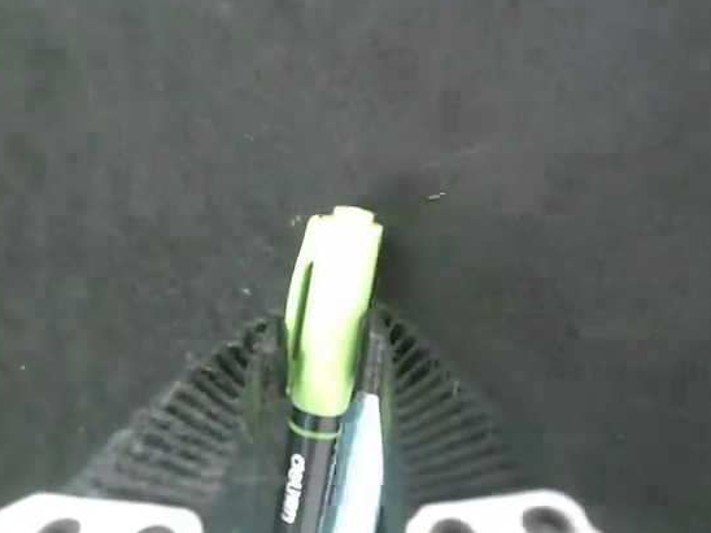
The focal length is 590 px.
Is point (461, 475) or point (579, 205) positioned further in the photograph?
point (579, 205)

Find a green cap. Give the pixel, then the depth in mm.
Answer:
[328, 310], 122 mm

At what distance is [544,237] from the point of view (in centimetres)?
13.3

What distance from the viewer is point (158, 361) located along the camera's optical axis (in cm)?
13.9

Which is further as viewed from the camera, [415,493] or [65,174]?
[65,174]

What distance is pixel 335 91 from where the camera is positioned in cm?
12.6

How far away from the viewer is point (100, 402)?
14.1 centimetres

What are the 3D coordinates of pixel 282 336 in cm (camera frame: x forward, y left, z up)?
(12.0, 1.5, -1.4)

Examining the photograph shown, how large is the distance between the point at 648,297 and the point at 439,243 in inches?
1.94

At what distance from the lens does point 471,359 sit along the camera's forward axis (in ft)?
0.455

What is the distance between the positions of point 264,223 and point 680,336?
0.099 metres

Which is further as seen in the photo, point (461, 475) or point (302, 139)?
point (302, 139)

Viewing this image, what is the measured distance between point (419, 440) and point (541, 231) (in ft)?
0.201

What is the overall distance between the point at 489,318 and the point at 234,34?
3.33 inches

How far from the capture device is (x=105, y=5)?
123 millimetres

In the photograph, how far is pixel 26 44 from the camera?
0.125 meters

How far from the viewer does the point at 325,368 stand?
0.124m

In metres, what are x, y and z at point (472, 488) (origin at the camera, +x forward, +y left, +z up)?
(0.085, -0.017, -0.032)
